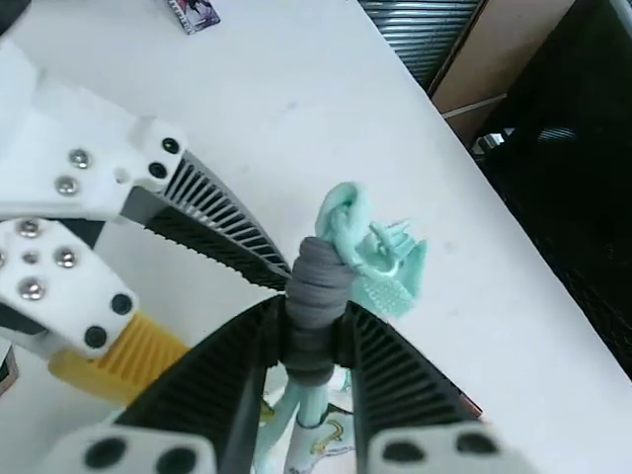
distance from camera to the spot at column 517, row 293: 49 cm
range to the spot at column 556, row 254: 69 cm
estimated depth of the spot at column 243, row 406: 9 cm
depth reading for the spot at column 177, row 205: 15 cm
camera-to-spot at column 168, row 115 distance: 42 cm
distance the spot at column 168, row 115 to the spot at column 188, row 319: 20 cm
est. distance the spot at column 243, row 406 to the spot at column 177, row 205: 8 cm
